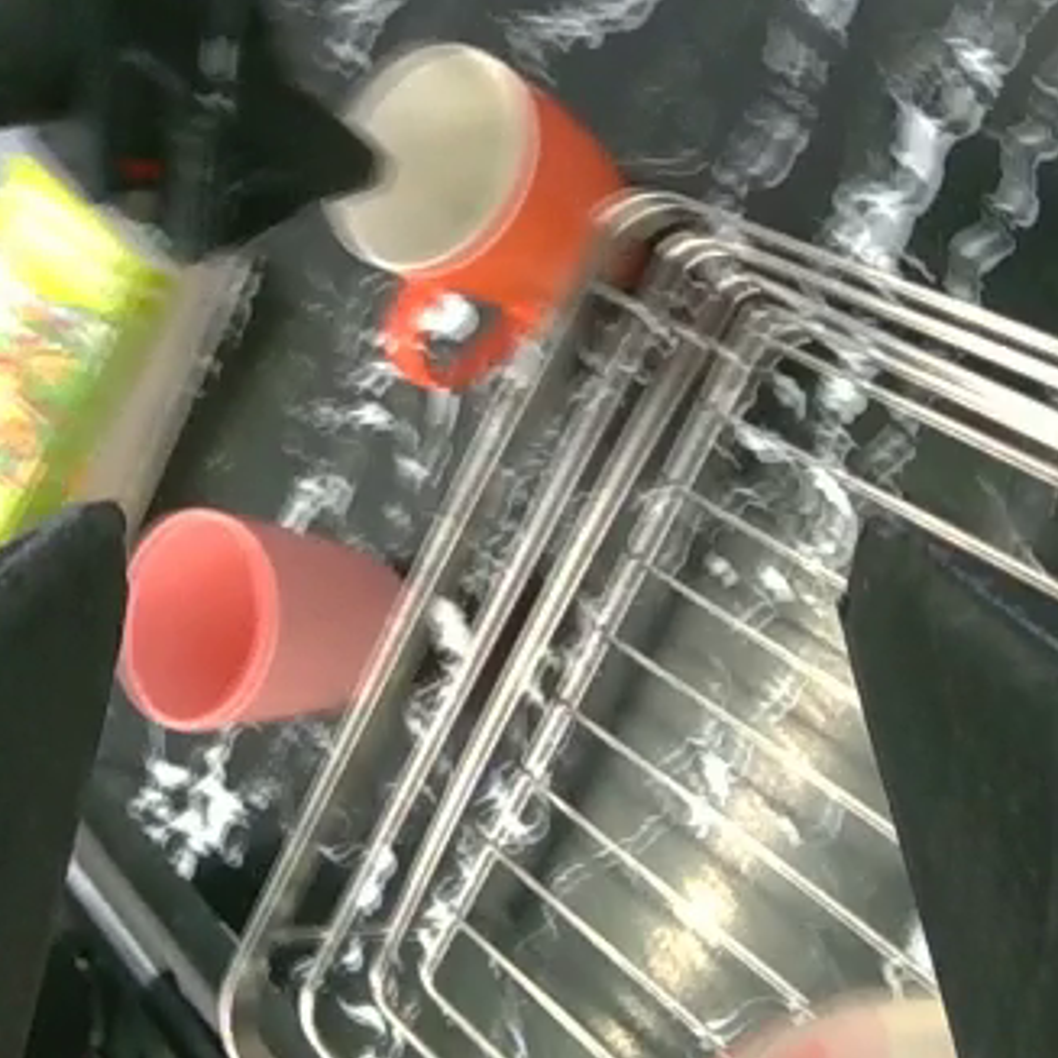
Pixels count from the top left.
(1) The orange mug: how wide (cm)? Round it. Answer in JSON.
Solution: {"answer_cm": 11}
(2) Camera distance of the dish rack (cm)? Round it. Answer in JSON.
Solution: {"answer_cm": 47}
